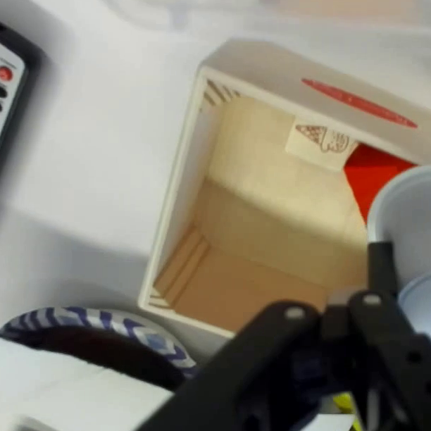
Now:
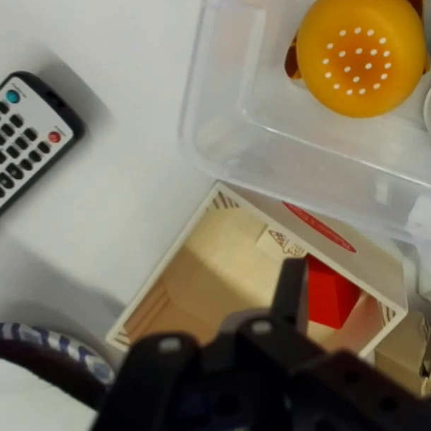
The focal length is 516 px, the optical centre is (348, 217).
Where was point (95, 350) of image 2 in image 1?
[147, 319]
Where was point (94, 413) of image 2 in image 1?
[163, 390]
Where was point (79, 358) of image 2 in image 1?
[128, 333]
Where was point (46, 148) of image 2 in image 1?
[1, 91]
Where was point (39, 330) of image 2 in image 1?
[75, 310]
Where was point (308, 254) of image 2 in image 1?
[356, 144]
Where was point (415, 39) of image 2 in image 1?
out of view
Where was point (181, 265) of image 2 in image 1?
[210, 201]
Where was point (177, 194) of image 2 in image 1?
[178, 113]
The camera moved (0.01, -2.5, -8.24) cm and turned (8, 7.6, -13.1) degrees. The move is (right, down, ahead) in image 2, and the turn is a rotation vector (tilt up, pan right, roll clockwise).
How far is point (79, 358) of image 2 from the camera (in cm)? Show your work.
In image 1: (128, 333)
Lens distortion: small
Without the rotation = (128, 333) rotated by (-8, -7.6, 13.1) degrees = (0, 354)
Parallax in x = 0 − 79 = -79 px
Pixels from centre = 0 − 348 = -348 px
Depth = (focal length × move right − pixels from centre × move ahead) / parallax = (516 × 0.01 − (-348) × (-8.24)) / (-79) = (5.16 − 2867.52) / (-79) = -2862.36 / (-79) = 36.2 cm
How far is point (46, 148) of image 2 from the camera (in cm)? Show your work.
In image 1: (1, 91)
Lens distortion: small
Without the rotation = (1, 91) rotated by (-8, -7.6, 13.1) degrees = (-59, 69)
Parallax in x = -59 − 46 = -105 px
Pixels from centre = -59 − 348 = -407 px
Depth = (focal length × move right − pixels from centre × move ahead) / parallax = (516 × 0.01 − (-407) × (-8.24)) / (-105) = (5.16 − 3353.68) / (-105) = -3348.52 / (-105) = 31.9 cm
